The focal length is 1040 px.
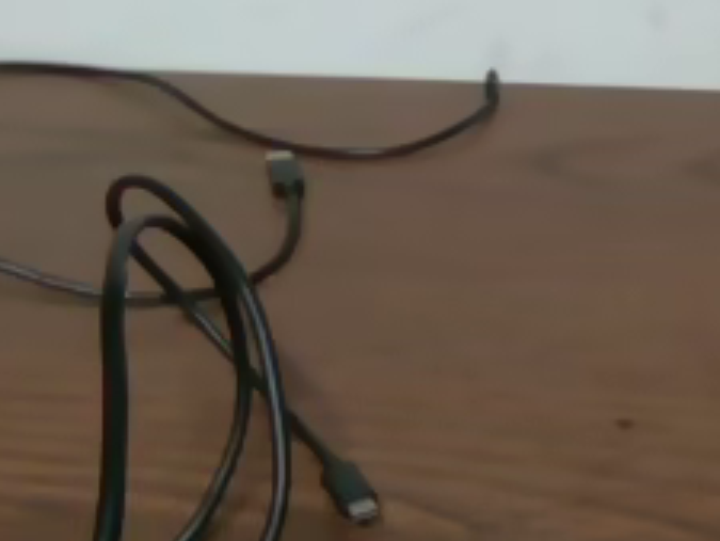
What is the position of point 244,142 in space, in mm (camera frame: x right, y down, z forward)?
(-57, -68, 572)

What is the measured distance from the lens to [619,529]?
31.7 centimetres

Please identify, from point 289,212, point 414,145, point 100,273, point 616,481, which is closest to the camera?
point 616,481

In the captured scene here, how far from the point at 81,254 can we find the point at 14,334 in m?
0.057

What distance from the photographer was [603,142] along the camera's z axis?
1.786 ft

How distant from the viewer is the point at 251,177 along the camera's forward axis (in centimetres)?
53.6

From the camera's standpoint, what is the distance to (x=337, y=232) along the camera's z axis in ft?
1.588

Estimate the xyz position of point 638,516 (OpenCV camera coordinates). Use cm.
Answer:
(8.8, 7.8, 32.1)

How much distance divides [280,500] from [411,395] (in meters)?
0.072

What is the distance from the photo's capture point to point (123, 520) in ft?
1.113

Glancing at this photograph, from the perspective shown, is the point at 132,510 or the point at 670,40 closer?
the point at 132,510

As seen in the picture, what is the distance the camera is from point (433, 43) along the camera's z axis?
61.6 cm

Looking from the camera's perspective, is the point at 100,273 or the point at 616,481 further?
the point at 100,273

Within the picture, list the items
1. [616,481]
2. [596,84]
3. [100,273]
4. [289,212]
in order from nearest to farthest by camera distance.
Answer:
[616,481] < [100,273] < [289,212] < [596,84]

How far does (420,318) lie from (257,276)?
7.7 centimetres

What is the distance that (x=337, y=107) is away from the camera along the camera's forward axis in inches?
23.65

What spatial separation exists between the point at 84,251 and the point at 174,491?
16.6 cm

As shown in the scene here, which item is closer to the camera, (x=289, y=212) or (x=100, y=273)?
(x=100, y=273)

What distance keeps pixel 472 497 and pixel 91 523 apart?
11.8 cm

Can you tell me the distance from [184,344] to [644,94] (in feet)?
1.027

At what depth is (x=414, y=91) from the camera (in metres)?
0.612

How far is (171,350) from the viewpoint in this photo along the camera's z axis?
42.1cm

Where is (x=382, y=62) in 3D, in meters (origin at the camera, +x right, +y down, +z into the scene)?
(0.016, -0.124, 0.630)
